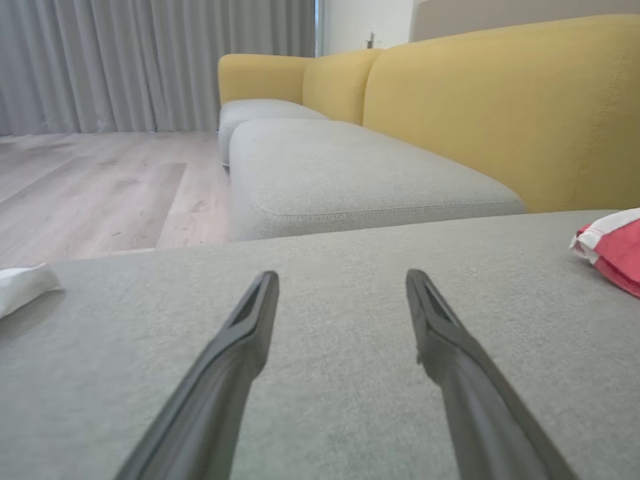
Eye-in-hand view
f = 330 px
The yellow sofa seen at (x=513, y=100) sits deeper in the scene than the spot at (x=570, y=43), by 12 cm.
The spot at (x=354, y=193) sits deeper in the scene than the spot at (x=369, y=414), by 41 cm.
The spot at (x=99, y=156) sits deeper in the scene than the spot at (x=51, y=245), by 110 cm.
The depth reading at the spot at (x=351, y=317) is 20 cm.
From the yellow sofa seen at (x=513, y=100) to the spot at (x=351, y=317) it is 74 cm.
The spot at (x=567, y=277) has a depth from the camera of 25 cm.
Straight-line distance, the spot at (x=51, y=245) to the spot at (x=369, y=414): 132 cm.
